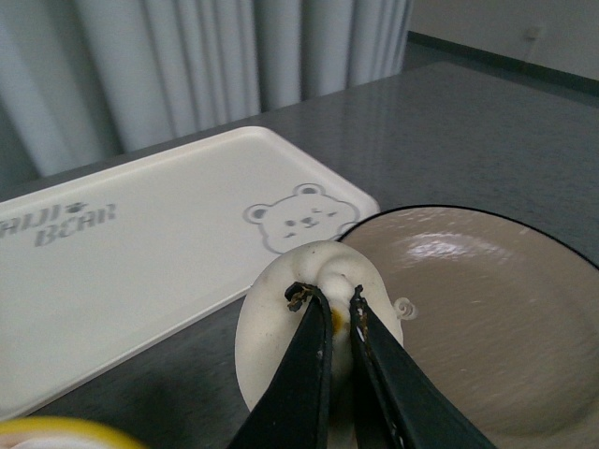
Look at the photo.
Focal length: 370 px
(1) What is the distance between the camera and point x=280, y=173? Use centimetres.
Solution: Point x=280, y=173 sits about 47.7 cm away.
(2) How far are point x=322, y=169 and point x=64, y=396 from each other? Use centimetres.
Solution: I get 34.1 cm.
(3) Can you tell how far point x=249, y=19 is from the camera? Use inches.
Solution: Estimated at 20.1 in.
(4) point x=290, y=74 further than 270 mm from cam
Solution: Yes
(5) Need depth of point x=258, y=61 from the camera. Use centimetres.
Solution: 59.1 cm.
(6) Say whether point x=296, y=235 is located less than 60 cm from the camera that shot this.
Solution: Yes
